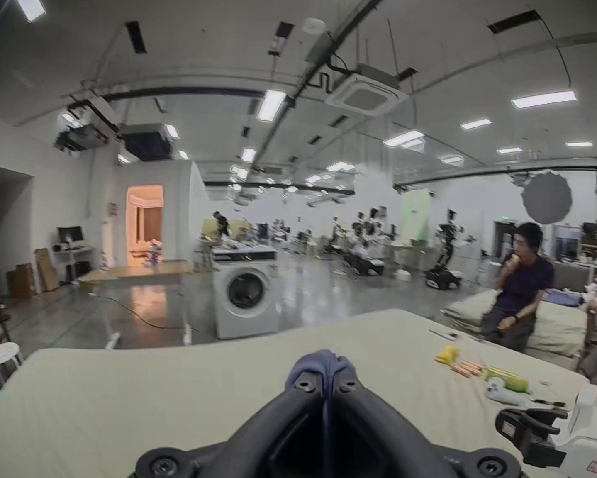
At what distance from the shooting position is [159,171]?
5923 mm

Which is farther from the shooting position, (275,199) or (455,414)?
(275,199)

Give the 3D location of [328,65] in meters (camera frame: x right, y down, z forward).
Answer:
(0.352, -2.607, 2.917)

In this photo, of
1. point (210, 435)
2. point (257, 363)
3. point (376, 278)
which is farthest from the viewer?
point (376, 278)

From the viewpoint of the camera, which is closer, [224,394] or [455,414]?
[455,414]

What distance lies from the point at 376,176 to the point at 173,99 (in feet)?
23.072

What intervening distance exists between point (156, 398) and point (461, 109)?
849.6 cm

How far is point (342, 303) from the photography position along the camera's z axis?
3184mm

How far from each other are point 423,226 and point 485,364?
501.9 centimetres

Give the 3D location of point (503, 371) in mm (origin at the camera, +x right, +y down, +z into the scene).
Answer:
(656, 416, 474)

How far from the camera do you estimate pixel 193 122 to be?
7.617 metres

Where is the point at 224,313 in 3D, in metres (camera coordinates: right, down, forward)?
(-0.684, 0.661, 2.007)

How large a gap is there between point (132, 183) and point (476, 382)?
7.687 metres

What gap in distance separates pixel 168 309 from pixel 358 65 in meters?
4.358

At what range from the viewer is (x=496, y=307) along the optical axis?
1233 millimetres

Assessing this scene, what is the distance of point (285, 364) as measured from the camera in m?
0.742

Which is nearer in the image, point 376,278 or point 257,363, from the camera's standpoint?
point 257,363

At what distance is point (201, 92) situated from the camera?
3778 millimetres

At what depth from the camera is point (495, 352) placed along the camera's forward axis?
653 mm

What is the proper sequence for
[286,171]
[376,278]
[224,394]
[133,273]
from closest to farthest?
[224,394]
[133,273]
[376,278]
[286,171]

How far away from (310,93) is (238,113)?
8.705 feet

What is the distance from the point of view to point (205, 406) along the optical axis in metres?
0.497

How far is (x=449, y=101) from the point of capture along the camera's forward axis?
17.144ft
